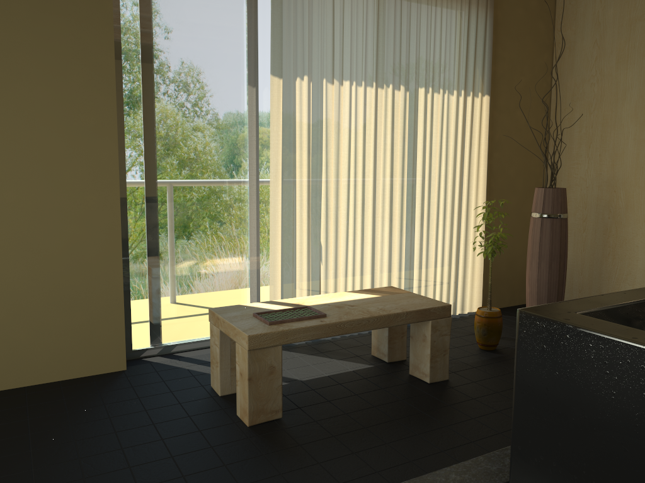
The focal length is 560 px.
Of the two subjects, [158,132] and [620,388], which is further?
[158,132]

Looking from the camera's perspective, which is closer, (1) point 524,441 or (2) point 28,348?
(1) point 524,441

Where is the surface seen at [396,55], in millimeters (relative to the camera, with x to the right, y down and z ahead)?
(479, -1150, 3617)

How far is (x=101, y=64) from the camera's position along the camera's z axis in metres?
2.80

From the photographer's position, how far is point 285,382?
9.40 feet

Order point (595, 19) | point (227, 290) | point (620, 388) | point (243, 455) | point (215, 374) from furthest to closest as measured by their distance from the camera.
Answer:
point (595, 19)
point (227, 290)
point (215, 374)
point (243, 455)
point (620, 388)

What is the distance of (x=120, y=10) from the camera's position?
2.98m

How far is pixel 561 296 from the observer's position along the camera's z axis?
351 centimetres

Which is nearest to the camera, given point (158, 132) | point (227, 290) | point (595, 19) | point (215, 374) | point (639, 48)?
point (215, 374)

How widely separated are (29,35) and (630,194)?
150 inches

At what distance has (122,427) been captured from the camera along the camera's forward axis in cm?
235

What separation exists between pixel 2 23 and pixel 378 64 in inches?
82.1

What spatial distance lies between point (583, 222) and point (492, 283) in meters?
0.82

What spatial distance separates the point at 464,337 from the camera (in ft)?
11.9

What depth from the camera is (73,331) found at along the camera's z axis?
2871mm

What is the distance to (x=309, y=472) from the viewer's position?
201cm

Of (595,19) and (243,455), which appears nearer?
(243,455)

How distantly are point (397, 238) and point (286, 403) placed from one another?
1.57m

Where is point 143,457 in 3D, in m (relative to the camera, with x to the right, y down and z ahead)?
(-0.68, 0.85, 2.11)

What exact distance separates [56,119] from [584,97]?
11.8 feet

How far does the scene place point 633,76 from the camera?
3.84 meters

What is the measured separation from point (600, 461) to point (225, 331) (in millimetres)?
1704

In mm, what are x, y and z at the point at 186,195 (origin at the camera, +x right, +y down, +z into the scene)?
(-795, -220, 3256)
